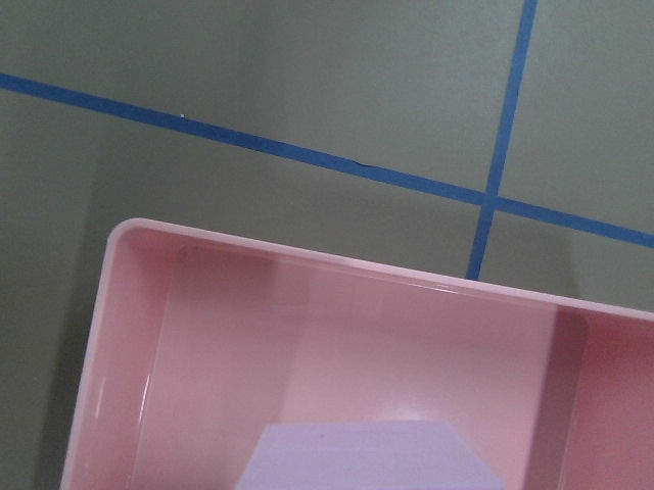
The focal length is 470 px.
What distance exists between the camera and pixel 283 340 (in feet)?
1.083

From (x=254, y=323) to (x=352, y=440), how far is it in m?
0.163

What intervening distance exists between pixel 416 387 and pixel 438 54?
0.240m

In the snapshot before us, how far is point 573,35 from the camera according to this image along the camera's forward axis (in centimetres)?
35.1

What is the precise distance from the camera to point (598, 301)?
1.165ft

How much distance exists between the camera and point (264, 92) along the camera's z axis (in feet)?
1.082

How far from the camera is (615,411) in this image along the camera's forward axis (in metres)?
0.297

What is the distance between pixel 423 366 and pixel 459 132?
0.172 meters

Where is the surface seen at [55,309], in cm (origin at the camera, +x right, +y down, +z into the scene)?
(-18.2, 4.2, 31.8)

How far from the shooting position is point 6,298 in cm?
31.5

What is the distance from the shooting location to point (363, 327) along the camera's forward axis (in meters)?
0.336

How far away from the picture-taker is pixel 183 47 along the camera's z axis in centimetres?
32.4

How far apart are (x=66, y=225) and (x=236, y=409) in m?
0.170

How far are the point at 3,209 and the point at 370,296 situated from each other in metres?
0.254

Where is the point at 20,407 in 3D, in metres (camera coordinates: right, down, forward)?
(-0.205, 0.108, 0.317)

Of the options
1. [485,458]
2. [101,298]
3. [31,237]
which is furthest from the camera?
[485,458]

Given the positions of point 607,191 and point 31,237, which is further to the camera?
point 607,191

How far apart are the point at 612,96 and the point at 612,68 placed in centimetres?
2.1

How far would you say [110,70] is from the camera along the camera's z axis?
1.049ft

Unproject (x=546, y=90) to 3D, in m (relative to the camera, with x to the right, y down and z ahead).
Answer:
(0.162, -0.116, 0.350)

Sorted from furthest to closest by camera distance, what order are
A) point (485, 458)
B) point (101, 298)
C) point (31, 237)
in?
point (485, 458) → point (31, 237) → point (101, 298)

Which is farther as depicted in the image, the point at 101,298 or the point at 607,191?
the point at 607,191
